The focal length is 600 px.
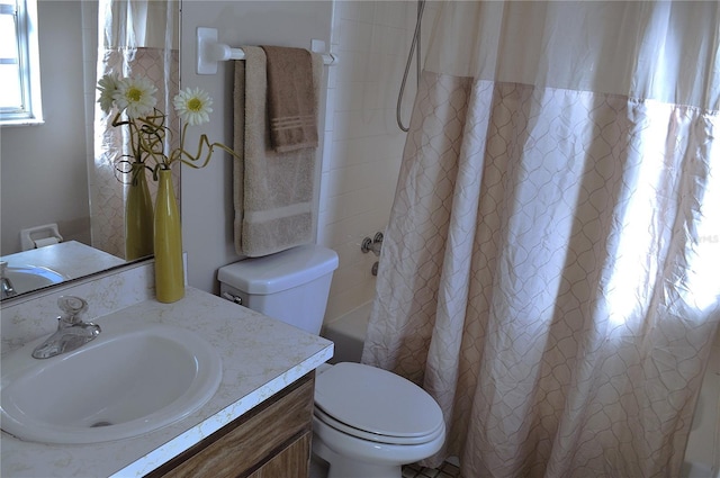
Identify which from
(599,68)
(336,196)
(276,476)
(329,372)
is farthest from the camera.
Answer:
(336,196)

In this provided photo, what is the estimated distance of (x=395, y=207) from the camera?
202 cm

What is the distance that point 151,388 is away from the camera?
1339 mm

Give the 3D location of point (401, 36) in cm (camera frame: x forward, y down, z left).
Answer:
(235, -80, -16)

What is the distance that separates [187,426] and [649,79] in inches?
55.0

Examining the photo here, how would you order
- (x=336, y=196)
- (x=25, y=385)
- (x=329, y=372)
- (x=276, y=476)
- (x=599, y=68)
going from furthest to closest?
(x=336, y=196) > (x=329, y=372) > (x=599, y=68) > (x=276, y=476) > (x=25, y=385)

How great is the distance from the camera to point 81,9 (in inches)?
50.1

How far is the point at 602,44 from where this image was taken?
5.31 ft

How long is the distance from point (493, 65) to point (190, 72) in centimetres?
86

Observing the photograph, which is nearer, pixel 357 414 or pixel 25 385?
pixel 25 385

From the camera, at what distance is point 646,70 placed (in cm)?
155

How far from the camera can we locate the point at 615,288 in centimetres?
173

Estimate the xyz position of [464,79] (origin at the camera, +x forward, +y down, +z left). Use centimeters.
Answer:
(184, -49, -32)

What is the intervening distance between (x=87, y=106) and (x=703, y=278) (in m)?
1.61

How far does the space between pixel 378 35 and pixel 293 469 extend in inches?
61.6

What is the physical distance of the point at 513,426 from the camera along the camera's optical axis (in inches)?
77.1

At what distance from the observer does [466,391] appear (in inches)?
85.6

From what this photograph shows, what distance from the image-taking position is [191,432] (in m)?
1.07

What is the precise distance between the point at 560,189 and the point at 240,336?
100 cm

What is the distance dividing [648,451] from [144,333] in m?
1.48

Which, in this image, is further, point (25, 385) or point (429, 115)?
point (429, 115)

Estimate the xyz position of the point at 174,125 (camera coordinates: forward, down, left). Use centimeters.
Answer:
(154, -29, 48)
